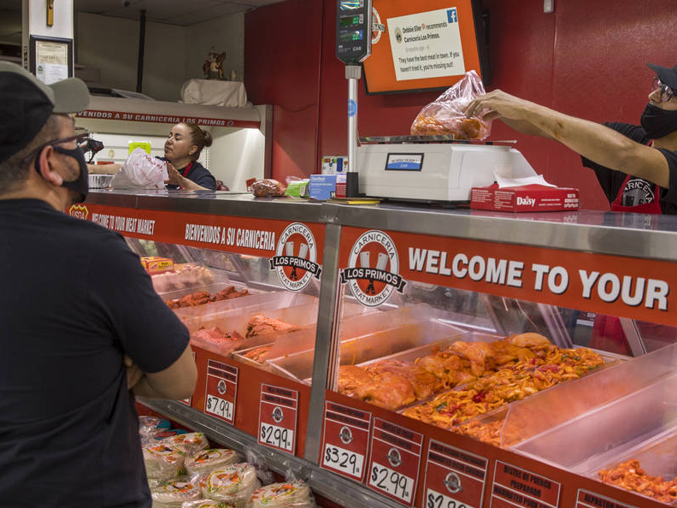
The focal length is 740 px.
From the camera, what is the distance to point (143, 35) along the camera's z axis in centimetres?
872

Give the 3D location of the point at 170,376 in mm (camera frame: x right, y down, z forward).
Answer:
(-316, 230, 1375)

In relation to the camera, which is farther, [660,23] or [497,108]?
[660,23]

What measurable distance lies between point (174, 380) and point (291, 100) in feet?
22.8

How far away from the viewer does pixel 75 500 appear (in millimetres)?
1309

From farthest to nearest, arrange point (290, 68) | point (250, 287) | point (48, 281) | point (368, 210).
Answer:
point (290, 68), point (250, 287), point (368, 210), point (48, 281)

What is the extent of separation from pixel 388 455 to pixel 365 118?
5.57 m

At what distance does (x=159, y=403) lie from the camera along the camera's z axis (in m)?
2.81

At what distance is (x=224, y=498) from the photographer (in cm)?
234

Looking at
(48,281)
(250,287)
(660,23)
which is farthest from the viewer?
(660,23)

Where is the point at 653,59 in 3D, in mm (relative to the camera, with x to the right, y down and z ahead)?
(2062, -1275, 5056)

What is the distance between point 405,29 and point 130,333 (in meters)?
5.50

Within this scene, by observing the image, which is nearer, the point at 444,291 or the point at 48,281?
the point at 48,281

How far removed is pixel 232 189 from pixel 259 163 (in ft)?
1.87

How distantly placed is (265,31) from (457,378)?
694 centimetres

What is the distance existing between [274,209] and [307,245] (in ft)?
0.64

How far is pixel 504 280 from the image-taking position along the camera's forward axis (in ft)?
5.34

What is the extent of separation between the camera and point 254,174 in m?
8.55

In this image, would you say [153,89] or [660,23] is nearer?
[660,23]

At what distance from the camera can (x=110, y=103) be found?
7.12 m

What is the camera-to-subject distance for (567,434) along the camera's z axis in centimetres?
174

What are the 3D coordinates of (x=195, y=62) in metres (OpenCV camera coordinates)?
(-1.84, -2.45, 9.48)

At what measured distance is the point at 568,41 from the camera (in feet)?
18.1
